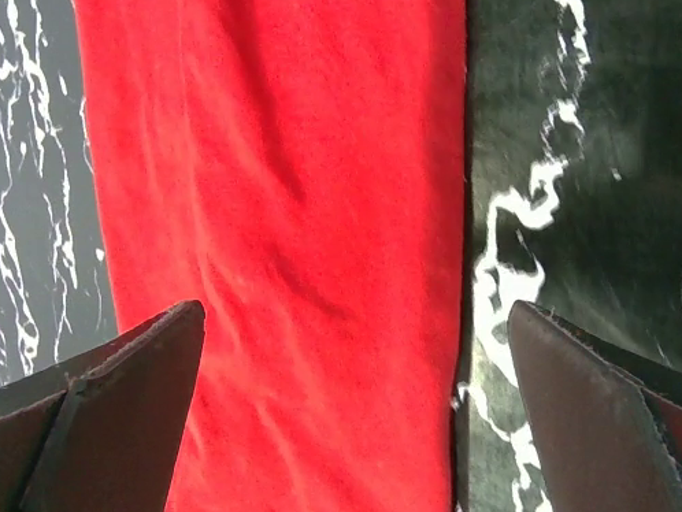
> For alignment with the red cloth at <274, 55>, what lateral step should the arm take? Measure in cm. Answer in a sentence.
To line the gripper up with the red cloth at <274, 55>, it needs to move 3.1 cm left.
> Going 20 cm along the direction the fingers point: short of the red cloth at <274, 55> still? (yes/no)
No.
